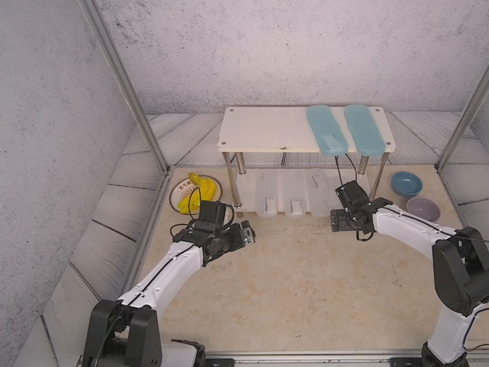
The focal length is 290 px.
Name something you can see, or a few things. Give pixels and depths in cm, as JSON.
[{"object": "blue ceramic bowl", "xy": [406, 183], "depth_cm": 114.8}]
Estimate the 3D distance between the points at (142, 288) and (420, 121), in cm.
106.1
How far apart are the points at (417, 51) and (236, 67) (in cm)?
57.5
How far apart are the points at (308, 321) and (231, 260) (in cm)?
31.0
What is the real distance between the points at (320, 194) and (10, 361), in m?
0.881
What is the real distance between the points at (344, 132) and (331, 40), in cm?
29.5
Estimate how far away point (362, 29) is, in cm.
87.0
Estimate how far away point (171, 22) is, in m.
0.849
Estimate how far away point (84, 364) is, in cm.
42.1
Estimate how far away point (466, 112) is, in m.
1.055
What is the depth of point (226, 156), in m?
0.842
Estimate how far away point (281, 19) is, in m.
0.849
